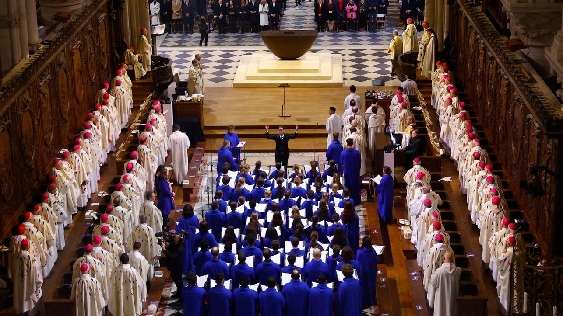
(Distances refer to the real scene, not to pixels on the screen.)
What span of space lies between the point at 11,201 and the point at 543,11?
9389mm

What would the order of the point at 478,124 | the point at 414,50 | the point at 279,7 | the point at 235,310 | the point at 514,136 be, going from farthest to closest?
the point at 279,7 → the point at 414,50 → the point at 478,124 → the point at 514,136 → the point at 235,310

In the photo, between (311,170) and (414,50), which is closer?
(311,170)

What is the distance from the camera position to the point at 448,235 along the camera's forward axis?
1578 cm

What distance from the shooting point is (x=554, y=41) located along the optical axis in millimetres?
14511

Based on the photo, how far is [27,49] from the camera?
18938 mm

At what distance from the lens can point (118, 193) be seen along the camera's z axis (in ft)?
56.5

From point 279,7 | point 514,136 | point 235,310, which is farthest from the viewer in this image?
point 279,7

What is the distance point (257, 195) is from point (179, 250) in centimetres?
225

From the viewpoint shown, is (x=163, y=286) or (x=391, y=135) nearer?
(x=163, y=286)

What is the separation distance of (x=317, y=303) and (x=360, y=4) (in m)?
20.3

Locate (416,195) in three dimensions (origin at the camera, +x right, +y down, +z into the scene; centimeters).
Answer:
(225, 62, 1716)

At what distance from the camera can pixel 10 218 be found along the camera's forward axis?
1696cm

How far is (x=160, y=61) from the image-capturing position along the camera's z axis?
2571 cm

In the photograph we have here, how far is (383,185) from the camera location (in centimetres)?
1827

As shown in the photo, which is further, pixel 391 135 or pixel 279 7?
pixel 279 7

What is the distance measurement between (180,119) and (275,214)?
684 cm

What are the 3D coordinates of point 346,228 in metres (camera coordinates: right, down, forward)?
(1.07, 1.17, 17.03)

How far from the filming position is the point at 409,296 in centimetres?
1610

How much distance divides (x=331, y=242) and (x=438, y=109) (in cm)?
750

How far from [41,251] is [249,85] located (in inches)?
452

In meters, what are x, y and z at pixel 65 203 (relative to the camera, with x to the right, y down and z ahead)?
(-3.70, 0.77, 17.79)

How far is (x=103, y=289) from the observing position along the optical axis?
49.2ft
